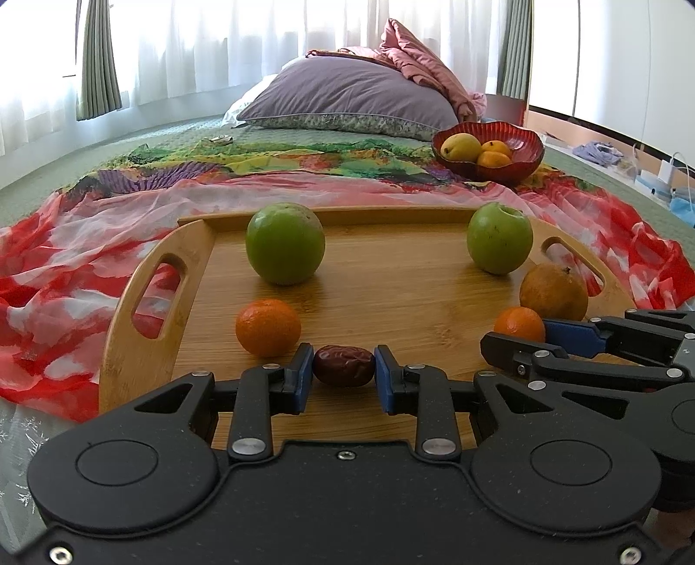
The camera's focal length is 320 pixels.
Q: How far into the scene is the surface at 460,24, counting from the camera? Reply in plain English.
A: By my estimate, the surface at 460,24 is 123.8 cm from the camera.
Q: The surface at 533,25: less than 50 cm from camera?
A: no
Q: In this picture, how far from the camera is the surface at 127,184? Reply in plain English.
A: From where the picture was taken, the surface at 127,184 is about 43.0 cm away.
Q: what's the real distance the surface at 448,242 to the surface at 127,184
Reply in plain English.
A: The distance separating the surface at 448,242 and the surface at 127,184 is roughly 48.9 cm.
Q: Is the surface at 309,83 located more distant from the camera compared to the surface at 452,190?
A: yes
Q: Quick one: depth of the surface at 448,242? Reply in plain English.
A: From the viewpoint of this photo, the surface at 448,242 is 29.0 cm away.
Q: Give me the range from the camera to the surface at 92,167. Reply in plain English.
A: The range from the camera to the surface at 92,167 is 68.2 cm.
